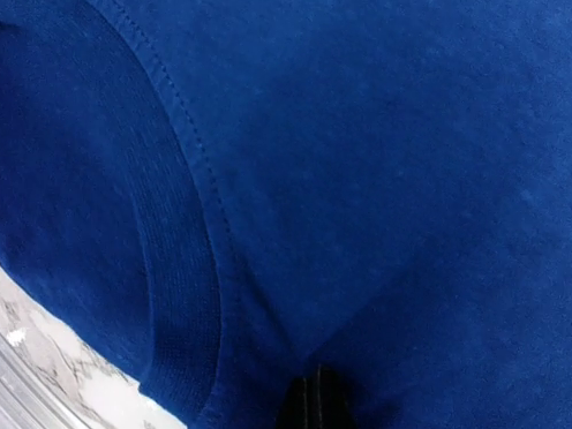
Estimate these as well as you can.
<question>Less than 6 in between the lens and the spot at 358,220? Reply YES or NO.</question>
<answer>YES</answer>
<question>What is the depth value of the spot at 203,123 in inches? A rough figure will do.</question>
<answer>~3 in</answer>
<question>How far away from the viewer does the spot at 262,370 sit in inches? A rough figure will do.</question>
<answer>~4 in</answer>
